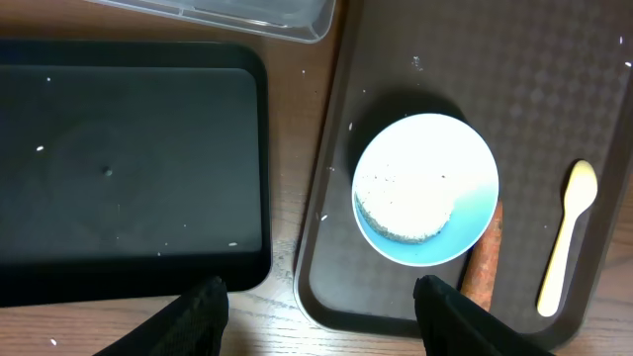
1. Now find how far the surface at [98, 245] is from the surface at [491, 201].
0.327 m
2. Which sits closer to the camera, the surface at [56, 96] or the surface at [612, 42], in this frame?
The surface at [56, 96]
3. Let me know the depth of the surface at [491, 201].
0.259 m
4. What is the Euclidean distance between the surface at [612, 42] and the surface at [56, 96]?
0.492 m
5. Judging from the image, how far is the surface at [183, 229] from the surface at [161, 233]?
0.018 m
